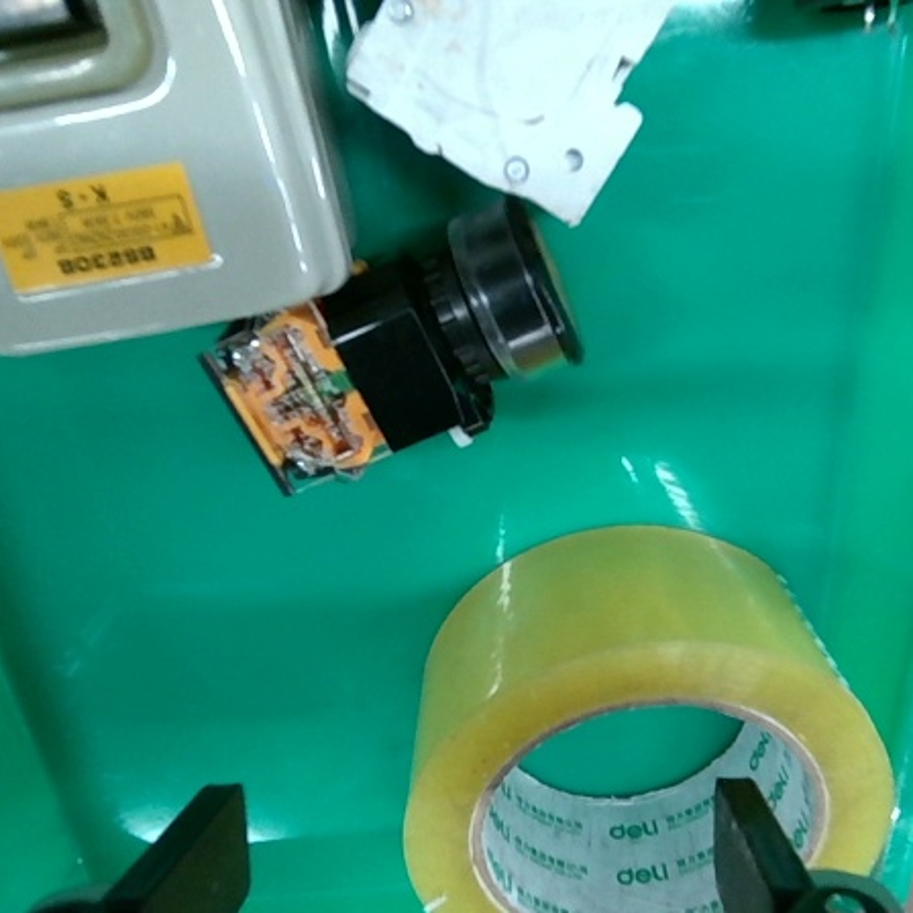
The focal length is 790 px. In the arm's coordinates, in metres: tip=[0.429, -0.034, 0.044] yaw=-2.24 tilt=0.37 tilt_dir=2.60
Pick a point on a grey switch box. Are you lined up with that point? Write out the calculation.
Grey switch box: pixel (102, 153)
Going straight down, the gripper lands at: (484, 780)
Error right in the image ≈ -0.047 m
Error up in the image ≈ 0.125 m
Image right, in the arm's axes = (cos(yaw), sin(yaw)) = (cos(-2.24), sin(-2.24)) = (-0.620, -0.784)
Image up, in the arm's axes = (-sin(yaw), cos(yaw)) = (0.784, -0.620)
Move = error right × image right + error up × image up = -0.047 × (-0.620, -0.784) + 0.125 × (0.784, -0.620) = (0.127, -0.041) m
Goal = tip + move = (0.429, -0.034) + (0.127, -0.041) = (0.556, -0.075) m
Length of the move = √(0.127² + (-0.041)²) = 0.133 m
Lined up (within 0.02 m)? 0.133 ≥ 0.02, so no
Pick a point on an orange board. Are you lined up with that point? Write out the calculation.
Orange board: pixel (300, 396)
Going straight down, the gripper lands at: (484, 780)
Error right in the image ≈ -0.031 m
Error up in the image ≈ 0.081 m
Image right, in the arm's axes = (cos(yaw), sin(yaw)) = (cos(-2.24), sin(-2.24)) = (-0.620, -0.784)
Image up, in the arm's axes = (-sin(yaw), cos(yaw)) = (0.784, -0.620)
Move = error right × image right + error up × image up = -0.031 × (-0.620, -0.784) + 0.081 × (0.784, -0.620) = (0.083, -0.026) m
Goal = tip + move = (0.429, -0.034) + (0.083, -0.026) = (0.512, -0.060) m
Length of the move = √(0.083² + (-0.026)²) = 0.087 m
Lined up (within 0.02 m)? 0.087 ≥ 0.02, so no
